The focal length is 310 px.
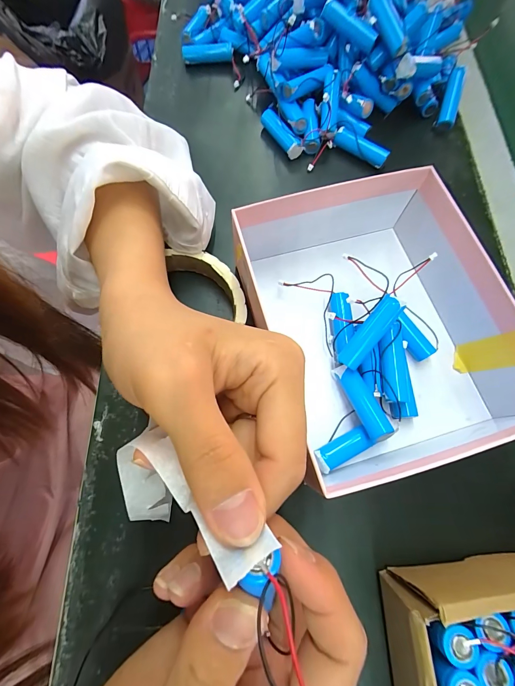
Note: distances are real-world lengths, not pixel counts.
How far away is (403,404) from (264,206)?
0.484ft

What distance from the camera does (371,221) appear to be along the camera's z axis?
23.3 centimetres

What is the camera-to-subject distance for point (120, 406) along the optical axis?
201mm

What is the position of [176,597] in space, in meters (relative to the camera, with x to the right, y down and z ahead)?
(-0.028, 0.088, 0.106)

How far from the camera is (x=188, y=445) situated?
0.088m

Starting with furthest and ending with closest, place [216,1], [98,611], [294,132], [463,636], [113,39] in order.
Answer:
[113,39]
[216,1]
[294,132]
[98,611]
[463,636]

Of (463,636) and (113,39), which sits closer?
(463,636)

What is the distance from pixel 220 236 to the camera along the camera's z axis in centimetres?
25.9

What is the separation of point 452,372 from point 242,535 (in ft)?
0.617

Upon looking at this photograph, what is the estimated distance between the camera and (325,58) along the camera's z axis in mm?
270

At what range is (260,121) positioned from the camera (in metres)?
0.281

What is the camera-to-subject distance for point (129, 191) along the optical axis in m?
0.170

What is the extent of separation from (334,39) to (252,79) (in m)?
0.080

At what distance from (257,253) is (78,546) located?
21.5cm

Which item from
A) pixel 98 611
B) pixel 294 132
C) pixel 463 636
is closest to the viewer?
pixel 463 636

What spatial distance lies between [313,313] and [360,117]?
0.187 meters

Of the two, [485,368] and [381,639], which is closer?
[381,639]

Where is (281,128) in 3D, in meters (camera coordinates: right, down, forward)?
(0.020, -0.185, 0.266)

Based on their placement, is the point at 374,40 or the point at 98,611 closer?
the point at 98,611

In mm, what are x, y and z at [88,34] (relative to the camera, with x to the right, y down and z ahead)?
(-311, -566, 566)

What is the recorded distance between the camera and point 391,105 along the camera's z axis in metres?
0.282

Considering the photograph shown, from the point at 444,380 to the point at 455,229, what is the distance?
102 millimetres

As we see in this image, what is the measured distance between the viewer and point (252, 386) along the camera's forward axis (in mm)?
110
